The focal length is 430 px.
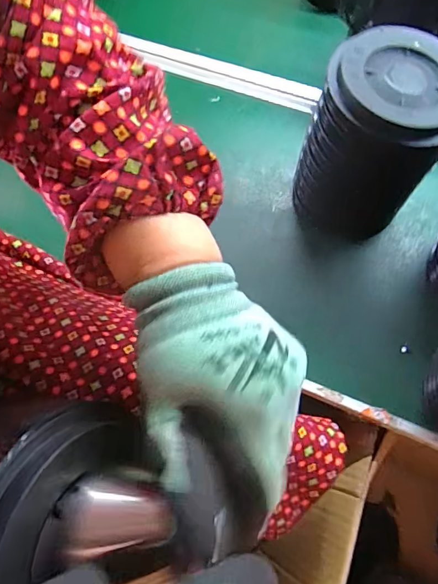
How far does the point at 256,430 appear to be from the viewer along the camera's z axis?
0.189 metres

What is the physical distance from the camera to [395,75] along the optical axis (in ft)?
1.076

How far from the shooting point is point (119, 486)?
219 mm

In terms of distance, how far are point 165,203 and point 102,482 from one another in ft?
0.464

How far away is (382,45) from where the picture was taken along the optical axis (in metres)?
0.335

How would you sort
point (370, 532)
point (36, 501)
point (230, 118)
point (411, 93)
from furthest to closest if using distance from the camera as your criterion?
point (370, 532), point (230, 118), point (411, 93), point (36, 501)

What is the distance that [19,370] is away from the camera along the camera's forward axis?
0.311 meters

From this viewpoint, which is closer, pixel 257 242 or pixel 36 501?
pixel 36 501

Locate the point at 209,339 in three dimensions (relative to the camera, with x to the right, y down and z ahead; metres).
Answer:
(-0.004, 0.021, 0.206)

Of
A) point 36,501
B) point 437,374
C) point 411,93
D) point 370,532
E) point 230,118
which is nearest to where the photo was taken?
point 36,501

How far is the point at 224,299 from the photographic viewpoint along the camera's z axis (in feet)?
0.756

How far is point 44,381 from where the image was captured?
12.12 inches

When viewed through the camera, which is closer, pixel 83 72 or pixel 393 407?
pixel 83 72

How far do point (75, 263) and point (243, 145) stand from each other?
0.357 meters

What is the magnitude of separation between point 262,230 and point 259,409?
333mm

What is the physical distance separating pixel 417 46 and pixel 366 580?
2.256 feet

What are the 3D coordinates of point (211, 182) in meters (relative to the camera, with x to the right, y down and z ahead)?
(-0.004, -0.066, 0.254)

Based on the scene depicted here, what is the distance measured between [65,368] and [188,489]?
16.8cm

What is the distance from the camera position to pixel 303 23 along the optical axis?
23.27 inches

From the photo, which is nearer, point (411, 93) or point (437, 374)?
point (411, 93)

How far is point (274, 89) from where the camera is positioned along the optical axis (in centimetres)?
55.5

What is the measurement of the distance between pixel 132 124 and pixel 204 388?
14.7 centimetres

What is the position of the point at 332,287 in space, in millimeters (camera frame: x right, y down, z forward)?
(126, -6, 467)
